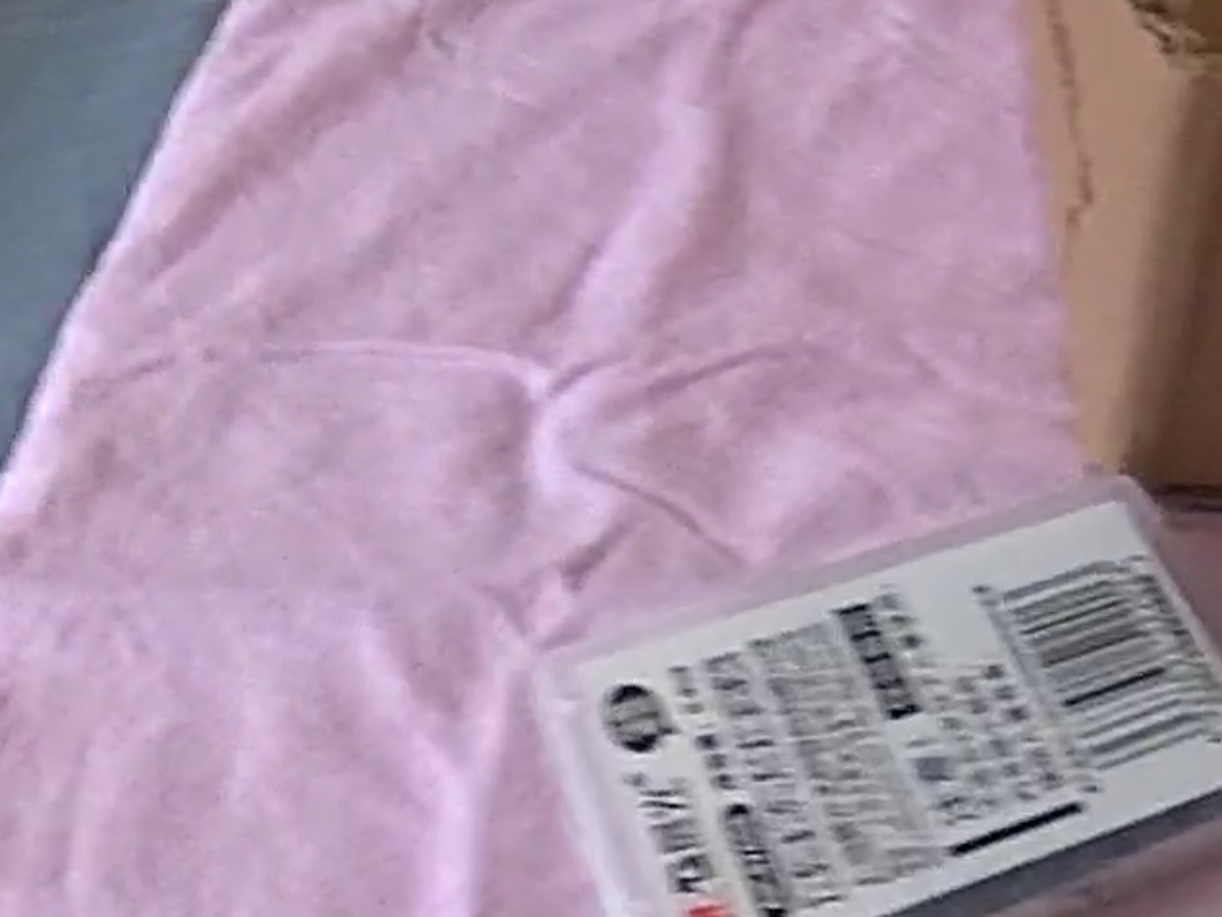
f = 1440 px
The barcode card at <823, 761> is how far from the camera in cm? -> 17.9 cm
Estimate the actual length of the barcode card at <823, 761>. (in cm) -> 8.3 cm
